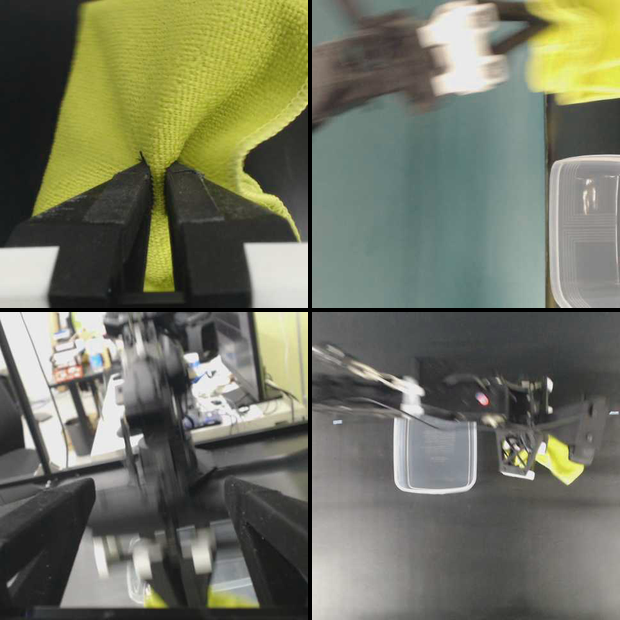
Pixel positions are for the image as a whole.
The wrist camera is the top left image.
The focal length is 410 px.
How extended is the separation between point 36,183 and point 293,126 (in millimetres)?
161

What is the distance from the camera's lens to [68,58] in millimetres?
235

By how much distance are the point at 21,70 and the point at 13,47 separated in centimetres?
1.4

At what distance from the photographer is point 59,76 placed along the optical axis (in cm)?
23.8

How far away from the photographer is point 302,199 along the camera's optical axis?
9.79 inches

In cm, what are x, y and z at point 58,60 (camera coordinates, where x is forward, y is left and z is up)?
(23.7, 5.5, 5.4)

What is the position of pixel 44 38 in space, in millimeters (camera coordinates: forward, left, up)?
(235, 63, 66)

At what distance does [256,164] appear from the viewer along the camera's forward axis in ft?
0.82

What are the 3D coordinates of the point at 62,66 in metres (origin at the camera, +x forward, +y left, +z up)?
(0.237, 0.053, 0.050)

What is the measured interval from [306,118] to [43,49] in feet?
0.52

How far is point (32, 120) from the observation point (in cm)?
24.7

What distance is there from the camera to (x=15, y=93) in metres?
0.24

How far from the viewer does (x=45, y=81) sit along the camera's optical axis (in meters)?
0.24

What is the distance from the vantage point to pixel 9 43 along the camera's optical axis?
239 mm

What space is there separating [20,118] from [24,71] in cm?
2.8

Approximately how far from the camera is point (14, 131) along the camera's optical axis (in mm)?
251
